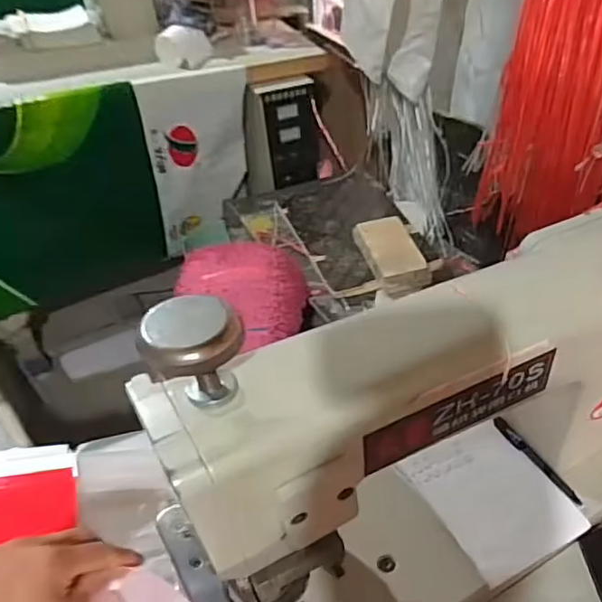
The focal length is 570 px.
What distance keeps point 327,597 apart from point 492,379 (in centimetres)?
24.8

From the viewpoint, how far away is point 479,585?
0.445 meters

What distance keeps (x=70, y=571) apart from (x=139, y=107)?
125.8cm

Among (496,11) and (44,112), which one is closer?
(496,11)

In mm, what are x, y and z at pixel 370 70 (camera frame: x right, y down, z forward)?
(196, -529, 1508)

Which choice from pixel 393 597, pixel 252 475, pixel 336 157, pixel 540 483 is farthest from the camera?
pixel 336 157

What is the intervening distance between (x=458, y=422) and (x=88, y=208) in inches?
52.92

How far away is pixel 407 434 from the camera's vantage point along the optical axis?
36.8cm

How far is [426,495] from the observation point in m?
0.524

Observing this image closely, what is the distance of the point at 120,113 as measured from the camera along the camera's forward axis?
4.894 ft

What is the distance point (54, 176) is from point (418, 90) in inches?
32.99

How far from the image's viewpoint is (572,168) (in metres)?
0.942

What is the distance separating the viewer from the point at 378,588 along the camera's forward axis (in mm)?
461

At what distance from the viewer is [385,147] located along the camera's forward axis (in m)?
1.633

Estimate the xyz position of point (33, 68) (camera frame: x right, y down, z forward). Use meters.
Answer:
(-0.522, -0.455, 1.494)

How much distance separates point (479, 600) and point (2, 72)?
1457 millimetres

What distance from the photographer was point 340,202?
1.606m

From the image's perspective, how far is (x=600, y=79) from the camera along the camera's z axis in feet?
2.848

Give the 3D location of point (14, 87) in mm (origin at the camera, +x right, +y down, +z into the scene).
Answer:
(-542, -398, 1436)

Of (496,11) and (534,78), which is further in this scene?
(496,11)

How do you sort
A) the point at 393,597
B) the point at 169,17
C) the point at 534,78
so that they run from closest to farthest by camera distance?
the point at 393,597 < the point at 534,78 < the point at 169,17

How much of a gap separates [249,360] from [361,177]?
1.346m
